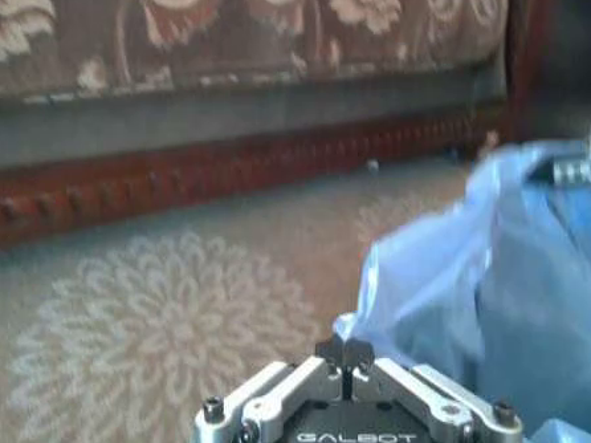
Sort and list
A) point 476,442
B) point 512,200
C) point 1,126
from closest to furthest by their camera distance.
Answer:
point 476,442
point 512,200
point 1,126

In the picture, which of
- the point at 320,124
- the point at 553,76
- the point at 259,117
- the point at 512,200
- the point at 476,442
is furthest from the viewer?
the point at 320,124

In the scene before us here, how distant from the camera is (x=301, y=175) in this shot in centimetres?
92.2

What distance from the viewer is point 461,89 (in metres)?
1.190

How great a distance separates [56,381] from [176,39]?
37.6 centimetres

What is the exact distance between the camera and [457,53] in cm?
98.8

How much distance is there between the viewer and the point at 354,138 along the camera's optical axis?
990 millimetres

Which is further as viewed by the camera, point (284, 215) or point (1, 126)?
point (284, 215)

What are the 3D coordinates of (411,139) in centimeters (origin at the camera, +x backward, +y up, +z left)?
(-111.2, 16.1, -30.6)

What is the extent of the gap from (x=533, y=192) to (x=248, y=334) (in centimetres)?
46.5

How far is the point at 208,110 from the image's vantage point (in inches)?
29.78

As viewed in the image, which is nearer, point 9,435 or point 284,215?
point 9,435

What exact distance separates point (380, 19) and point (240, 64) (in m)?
0.309

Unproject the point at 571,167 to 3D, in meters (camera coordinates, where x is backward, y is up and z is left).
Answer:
(-0.352, 0.034, -0.236)

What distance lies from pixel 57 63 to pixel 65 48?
0.052 feet

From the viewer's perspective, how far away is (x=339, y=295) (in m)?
0.810

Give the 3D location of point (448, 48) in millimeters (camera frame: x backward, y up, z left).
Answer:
(-961, 298, -352)

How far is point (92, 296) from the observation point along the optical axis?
710mm

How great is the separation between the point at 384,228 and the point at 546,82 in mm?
436

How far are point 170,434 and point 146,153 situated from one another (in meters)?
0.340

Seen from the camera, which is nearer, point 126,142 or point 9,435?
point 9,435

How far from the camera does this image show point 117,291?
2.378 feet

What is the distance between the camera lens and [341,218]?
39.67 inches
